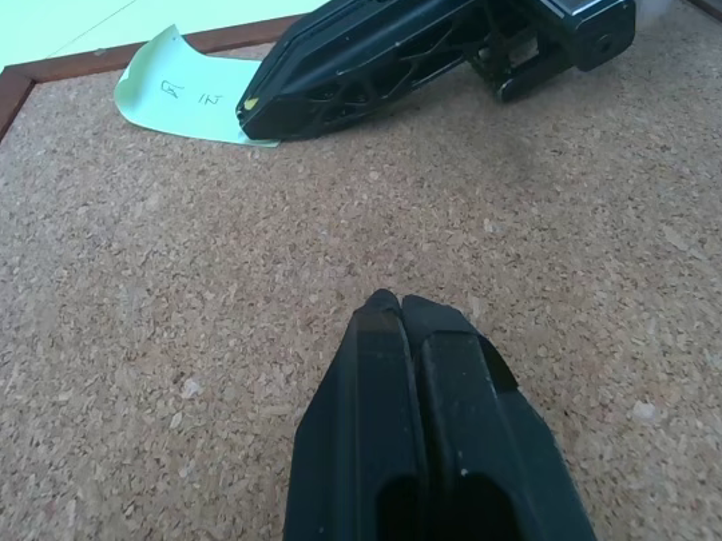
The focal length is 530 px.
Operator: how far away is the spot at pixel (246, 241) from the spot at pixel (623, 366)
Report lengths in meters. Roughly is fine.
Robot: 0.09
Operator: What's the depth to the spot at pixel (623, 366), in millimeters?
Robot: 98
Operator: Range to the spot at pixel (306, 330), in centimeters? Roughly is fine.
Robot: 11
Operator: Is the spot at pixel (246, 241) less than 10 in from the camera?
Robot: Yes.
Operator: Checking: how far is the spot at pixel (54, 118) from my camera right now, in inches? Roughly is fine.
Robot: 8
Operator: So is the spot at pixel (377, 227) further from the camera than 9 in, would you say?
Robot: No.
